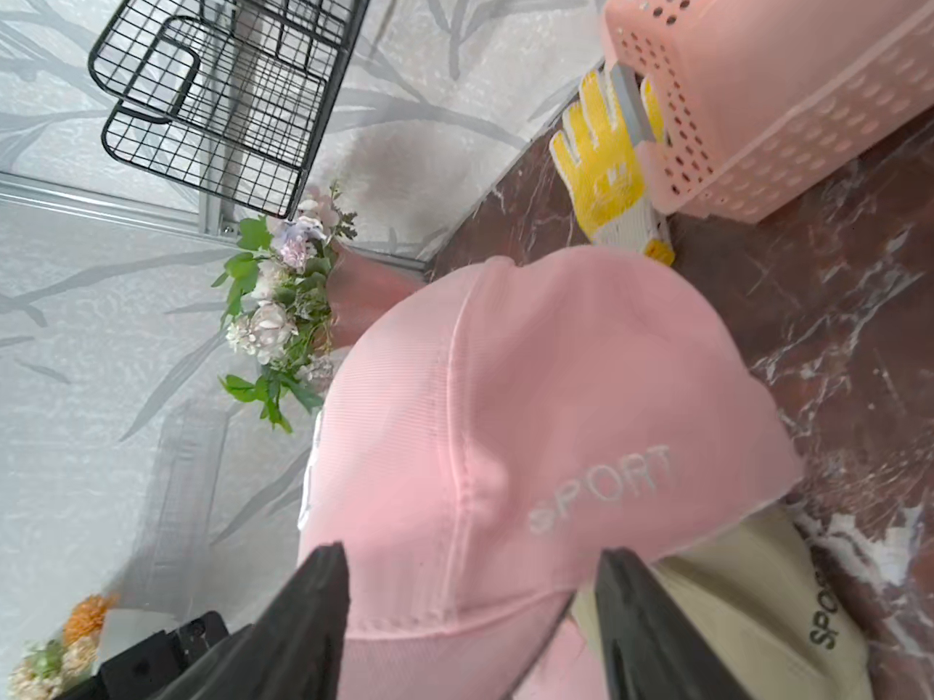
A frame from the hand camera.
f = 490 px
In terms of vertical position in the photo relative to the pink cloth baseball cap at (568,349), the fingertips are further down.
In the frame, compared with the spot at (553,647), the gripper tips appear higher.
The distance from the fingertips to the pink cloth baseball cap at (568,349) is 2.9 in.
